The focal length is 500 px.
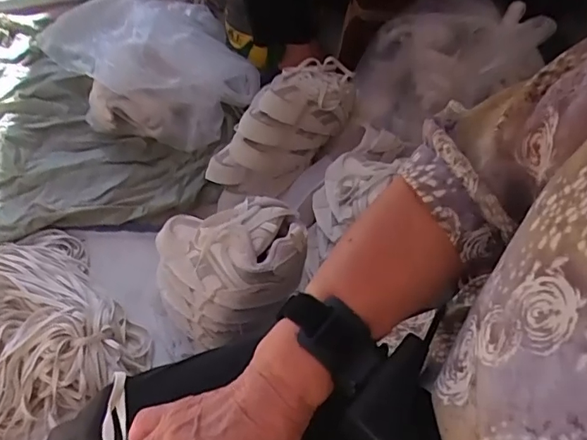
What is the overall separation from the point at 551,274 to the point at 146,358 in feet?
2.324

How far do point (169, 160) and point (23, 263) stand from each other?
1.205ft

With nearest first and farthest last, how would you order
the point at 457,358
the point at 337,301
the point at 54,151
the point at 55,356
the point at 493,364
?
the point at 493,364 < the point at 457,358 < the point at 337,301 < the point at 55,356 < the point at 54,151

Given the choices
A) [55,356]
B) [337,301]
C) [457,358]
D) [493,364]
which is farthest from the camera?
[55,356]

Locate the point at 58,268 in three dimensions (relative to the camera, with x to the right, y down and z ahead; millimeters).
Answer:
(-395, 82, 832)

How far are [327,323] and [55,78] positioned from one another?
1.164 meters

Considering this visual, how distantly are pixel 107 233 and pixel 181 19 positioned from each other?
21.36 inches

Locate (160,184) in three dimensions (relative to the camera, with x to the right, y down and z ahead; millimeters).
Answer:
(-272, -72, 1017)

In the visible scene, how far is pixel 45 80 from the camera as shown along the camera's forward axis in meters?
1.210

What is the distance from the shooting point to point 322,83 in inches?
36.48

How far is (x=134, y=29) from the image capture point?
1101mm

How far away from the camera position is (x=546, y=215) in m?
0.227

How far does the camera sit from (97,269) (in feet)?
2.898

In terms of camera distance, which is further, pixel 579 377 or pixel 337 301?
pixel 337 301

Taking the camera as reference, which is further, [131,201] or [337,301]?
[131,201]

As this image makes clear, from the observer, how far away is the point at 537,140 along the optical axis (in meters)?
0.270

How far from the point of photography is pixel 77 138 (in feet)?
3.636

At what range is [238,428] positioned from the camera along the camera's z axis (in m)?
0.290

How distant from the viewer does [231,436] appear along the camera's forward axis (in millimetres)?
287

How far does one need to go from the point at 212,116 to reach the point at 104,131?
0.241 metres

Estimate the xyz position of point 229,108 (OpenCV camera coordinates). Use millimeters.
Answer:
(-150, -260, 1157)

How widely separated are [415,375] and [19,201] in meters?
0.886

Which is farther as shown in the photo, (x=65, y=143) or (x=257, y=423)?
(x=65, y=143)
